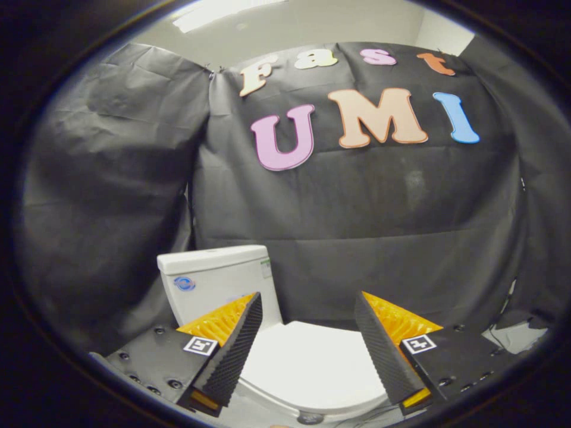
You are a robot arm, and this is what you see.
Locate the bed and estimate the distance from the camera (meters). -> no bed in view
Camera distance of the tank? -> 0.401 m
How far does the black cloth wall at [379, 238] lie from the point of view of this shot? -> 0.597 m
